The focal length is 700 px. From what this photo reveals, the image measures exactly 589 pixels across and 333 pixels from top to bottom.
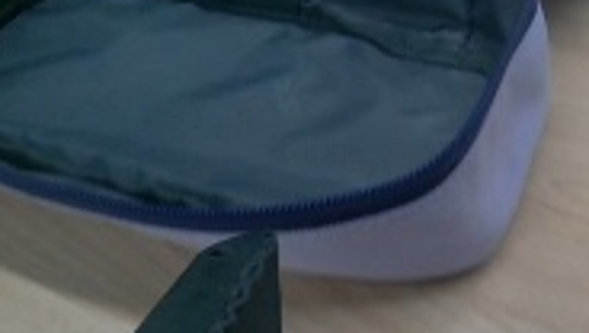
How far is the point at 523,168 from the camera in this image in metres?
0.193

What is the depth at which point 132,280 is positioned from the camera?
0.210 metres

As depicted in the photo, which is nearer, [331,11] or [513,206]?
[513,206]

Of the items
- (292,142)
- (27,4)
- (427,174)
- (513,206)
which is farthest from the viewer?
(27,4)

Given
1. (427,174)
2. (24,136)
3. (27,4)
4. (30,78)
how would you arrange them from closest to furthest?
(427,174) → (24,136) → (30,78) → (27,4)

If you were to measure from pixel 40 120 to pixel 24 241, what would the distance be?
48mm

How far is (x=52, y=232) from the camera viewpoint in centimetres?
22.9

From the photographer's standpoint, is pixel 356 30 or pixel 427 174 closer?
pixel 427 174

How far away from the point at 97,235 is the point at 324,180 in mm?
72

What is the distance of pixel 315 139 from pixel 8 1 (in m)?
0.146

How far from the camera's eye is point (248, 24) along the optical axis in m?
0.271

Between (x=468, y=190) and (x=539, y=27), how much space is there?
0.059 meters

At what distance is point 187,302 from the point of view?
0.082 m

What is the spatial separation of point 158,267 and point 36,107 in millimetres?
86

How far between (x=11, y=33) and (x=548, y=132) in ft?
0.677

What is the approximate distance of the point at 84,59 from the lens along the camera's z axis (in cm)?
27.5

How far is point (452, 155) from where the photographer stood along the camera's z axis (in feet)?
0.520

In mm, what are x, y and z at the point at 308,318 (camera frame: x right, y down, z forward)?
(4, 41, 187)

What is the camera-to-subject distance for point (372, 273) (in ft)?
0.597

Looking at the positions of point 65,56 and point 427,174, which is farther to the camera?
point 65,56

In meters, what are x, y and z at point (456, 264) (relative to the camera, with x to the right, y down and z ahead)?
(0.043, 0.026, 0.179)

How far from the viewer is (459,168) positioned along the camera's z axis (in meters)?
0.160

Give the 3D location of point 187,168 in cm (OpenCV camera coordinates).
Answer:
(-3.2, 0.1, 22.5)
